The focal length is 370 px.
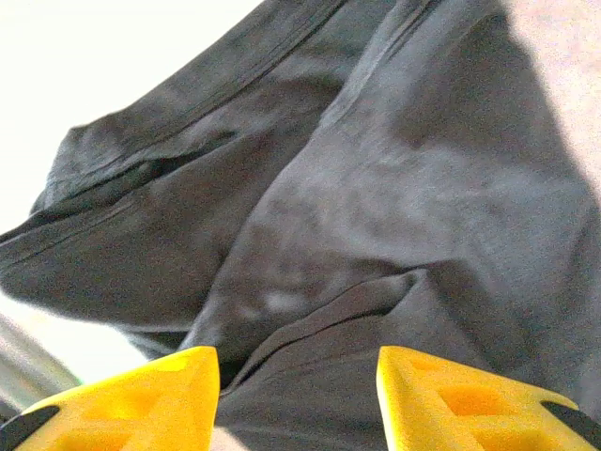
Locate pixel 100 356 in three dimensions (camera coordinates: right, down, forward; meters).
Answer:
(-0.108, 0.072, 0.202)

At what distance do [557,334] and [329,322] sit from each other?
140 mm

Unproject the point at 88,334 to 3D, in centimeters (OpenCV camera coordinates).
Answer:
(-11.2, 5.9, 19.9)

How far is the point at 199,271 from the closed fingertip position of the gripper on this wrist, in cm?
10.6

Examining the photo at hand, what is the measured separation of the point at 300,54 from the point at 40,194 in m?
0.136

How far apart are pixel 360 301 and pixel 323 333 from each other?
0.026 meters

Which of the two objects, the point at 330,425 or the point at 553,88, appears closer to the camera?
the point at 553,88

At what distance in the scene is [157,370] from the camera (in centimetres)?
7.6

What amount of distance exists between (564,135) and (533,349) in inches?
4.91

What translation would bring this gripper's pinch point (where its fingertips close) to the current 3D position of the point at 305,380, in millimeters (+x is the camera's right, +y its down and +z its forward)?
(5, 53, 120)

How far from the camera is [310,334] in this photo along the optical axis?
20.0 centimetres

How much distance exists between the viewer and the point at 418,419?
66 mm

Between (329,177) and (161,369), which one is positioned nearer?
(161,369)

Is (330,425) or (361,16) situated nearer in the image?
(361,16)

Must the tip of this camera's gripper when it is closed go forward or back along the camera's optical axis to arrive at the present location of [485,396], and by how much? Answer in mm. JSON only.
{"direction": "back", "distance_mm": 23}

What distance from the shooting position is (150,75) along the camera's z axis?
171mm

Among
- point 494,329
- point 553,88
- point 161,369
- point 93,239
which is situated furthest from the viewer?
point 494,329

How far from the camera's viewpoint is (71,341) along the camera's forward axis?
0.655 ft

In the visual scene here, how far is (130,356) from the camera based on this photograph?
0.202 m

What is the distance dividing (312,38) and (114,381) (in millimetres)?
161

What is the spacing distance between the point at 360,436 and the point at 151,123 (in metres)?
0.214

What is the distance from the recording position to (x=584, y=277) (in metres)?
0.210

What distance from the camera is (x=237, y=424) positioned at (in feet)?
0.713

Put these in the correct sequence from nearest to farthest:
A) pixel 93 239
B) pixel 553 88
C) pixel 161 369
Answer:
1. pixel 161 369
2. pixel 93 239
3. pixel 553 88

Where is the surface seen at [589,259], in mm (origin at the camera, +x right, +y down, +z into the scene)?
(168, 19, 208)

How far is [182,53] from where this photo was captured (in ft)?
0.555

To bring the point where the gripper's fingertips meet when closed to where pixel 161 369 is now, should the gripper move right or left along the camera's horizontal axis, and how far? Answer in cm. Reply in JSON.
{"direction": "left", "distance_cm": 2.9}
